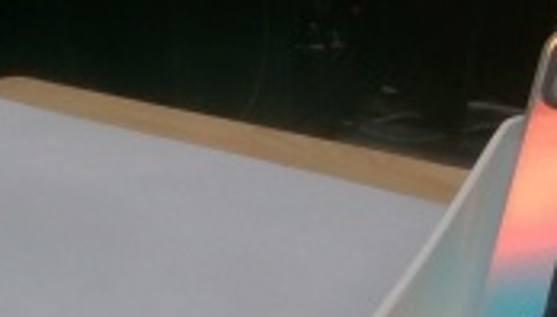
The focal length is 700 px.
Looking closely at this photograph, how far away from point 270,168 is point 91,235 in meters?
0.142

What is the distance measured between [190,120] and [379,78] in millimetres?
1707

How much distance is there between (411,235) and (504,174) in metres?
0.105

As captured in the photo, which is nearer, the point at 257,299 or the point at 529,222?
the point at 529,222

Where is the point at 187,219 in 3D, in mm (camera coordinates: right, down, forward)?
(-57, 38, 430)

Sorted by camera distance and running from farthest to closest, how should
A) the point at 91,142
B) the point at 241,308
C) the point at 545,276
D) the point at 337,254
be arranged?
the point at 91,142, the point at 337,254, the point at 241,308, the point at 545,276

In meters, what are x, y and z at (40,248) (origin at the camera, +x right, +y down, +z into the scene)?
(-0.142, 0.053, 0.396)

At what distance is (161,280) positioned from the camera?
370mm

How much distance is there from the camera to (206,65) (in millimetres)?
1653

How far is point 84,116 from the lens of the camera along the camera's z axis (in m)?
0.628

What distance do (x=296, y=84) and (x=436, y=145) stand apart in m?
0.461

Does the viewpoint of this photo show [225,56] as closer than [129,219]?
No

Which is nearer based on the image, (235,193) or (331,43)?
(235,193)

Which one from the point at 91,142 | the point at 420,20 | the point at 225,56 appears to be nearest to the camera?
the point at 91,142

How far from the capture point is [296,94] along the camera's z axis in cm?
183.5

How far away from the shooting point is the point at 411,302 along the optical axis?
0.218 meters

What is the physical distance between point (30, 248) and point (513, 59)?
6.033 ft

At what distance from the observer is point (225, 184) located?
472mm

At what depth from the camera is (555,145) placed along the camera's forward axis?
1.023ft

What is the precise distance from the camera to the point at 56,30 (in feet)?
5.343

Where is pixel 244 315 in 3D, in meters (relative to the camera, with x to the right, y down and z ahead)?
(-0.017, 0.078, 0.343)

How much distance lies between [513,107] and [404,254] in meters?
1.797

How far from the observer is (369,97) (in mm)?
2271
